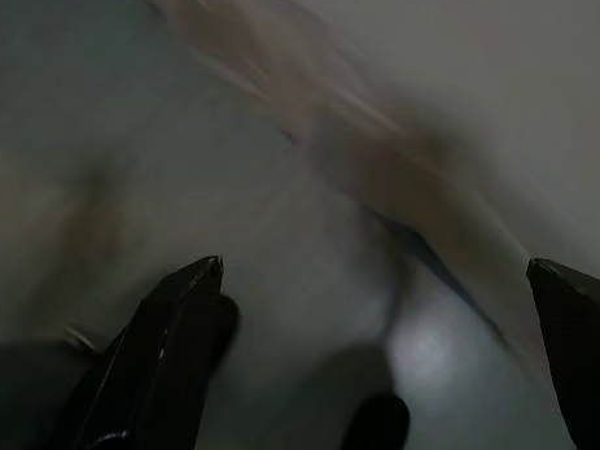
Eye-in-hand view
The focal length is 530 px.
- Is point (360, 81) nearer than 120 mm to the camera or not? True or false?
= False
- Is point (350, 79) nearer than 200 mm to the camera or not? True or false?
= False
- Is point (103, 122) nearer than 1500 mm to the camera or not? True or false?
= True
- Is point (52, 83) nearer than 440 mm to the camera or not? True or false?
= False
